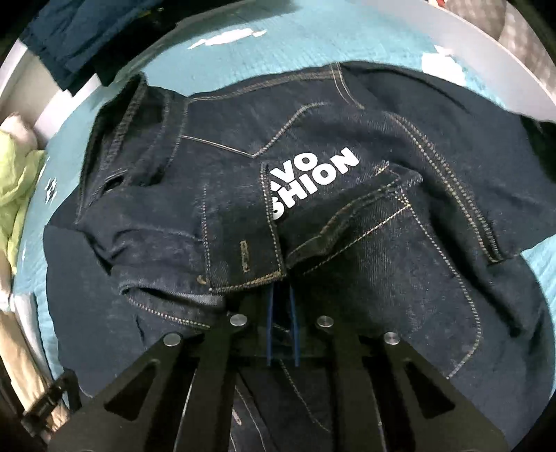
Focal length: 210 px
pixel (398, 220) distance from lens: 11.8 centimeters
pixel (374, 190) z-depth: 12.6 centimeters
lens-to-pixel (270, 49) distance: 25.0 centimeters
